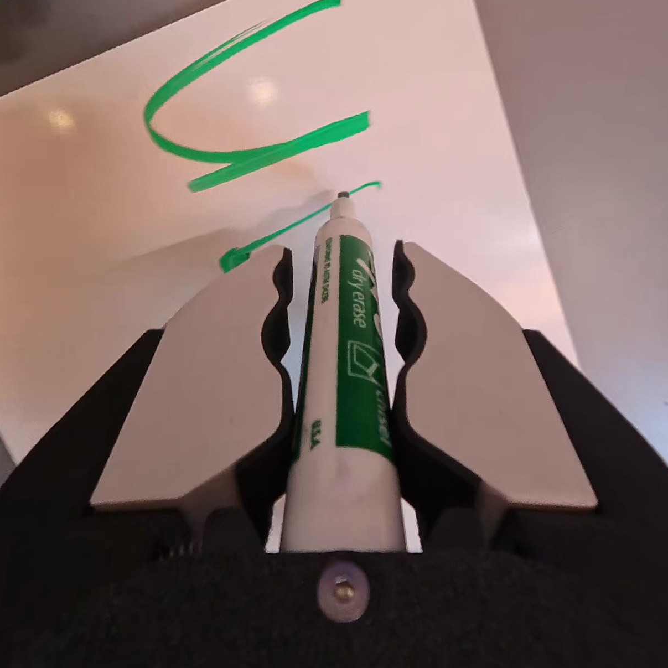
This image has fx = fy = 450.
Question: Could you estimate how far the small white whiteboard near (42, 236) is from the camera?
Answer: 16.9 centimetres, roughly.

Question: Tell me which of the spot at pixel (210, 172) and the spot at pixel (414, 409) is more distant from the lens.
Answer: The spot at pixel (210, 172).

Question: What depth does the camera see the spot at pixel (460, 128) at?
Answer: 15.1 centimetres from the camera.

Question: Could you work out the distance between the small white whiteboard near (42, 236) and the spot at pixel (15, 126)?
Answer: Roughly 4.1 centimetres.

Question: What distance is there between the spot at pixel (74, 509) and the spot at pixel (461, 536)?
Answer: Roughly 5.3 centimetres.

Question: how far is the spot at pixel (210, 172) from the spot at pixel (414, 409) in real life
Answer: Around 12.5 centimetres.

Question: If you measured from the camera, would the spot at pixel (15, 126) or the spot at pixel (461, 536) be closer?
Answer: Closer: the spot at pixel (461, 536)

